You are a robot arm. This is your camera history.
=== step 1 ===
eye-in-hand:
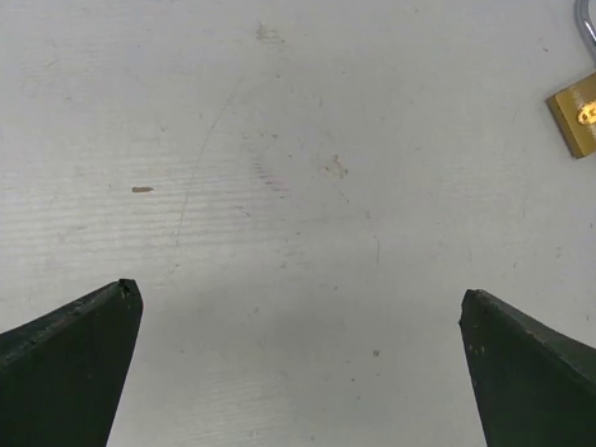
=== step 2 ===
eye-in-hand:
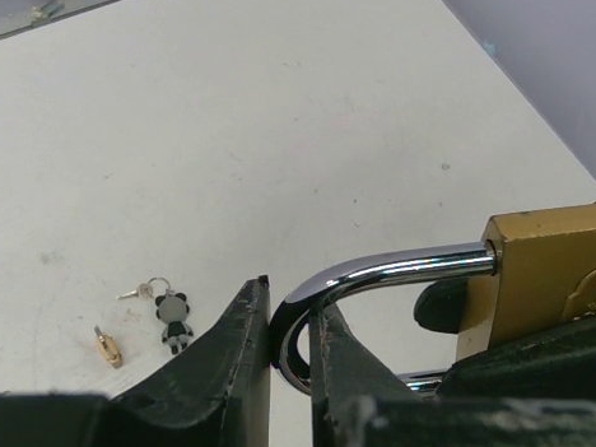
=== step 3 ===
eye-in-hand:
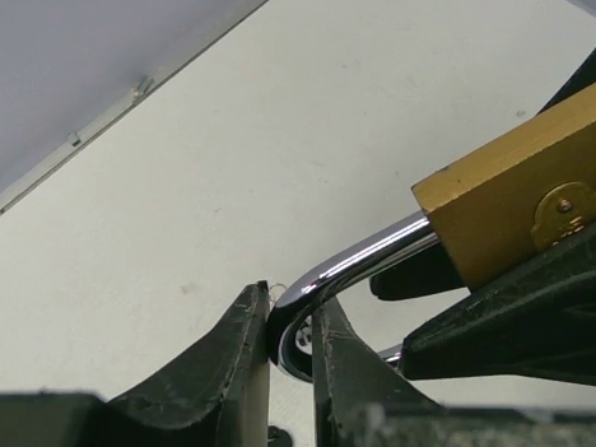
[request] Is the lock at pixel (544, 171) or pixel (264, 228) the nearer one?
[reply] The lock at pixel (544, 171).
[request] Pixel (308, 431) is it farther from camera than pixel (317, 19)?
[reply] No.
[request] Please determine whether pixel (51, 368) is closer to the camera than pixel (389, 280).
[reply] No.
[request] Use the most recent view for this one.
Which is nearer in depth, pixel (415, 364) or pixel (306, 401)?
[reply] Pixel (415, 364).
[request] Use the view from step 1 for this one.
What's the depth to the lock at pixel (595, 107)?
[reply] Roughly 392 millimetres.
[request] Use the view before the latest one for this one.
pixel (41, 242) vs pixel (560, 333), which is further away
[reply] Pixel (41, 242).
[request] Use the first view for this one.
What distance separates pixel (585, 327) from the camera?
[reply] Roughly 399 millimetres.
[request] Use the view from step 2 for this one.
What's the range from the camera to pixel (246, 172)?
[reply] Roughly 617 millimetres.
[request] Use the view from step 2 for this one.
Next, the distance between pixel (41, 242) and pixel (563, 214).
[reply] Roughly 525 millimetres.
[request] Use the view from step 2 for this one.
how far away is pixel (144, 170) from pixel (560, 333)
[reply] Roughly 529 millimetres.
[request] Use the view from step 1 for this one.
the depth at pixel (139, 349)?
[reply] Roughly 342 millimetres.
